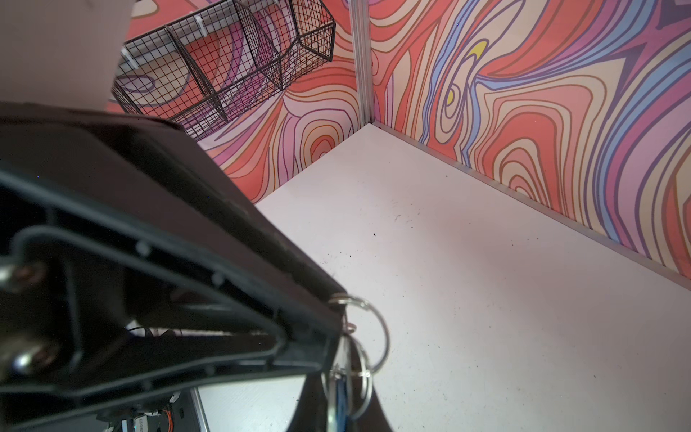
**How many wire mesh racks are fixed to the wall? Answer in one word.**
One

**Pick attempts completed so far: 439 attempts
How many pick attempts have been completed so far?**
So far, 439 pick attempts have been completed.

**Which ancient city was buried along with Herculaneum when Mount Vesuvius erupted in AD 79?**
Pompeii

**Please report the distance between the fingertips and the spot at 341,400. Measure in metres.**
0.027m

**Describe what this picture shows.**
A black gripper reaches over a mostly bare white surface, with colorful swirling patterns on the walls behind it and a dark wire rack at the upper left.

